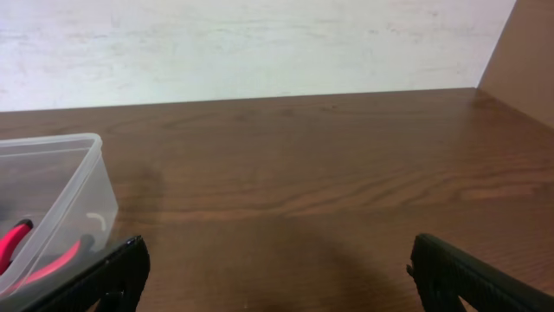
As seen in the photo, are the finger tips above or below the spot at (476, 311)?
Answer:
above
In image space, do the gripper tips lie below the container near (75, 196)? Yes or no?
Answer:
yes
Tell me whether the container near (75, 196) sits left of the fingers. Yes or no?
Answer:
yes
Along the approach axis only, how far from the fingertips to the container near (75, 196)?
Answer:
121 millimetres
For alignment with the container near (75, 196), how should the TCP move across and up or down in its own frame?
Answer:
164 millimetres left; 55 millimetres down
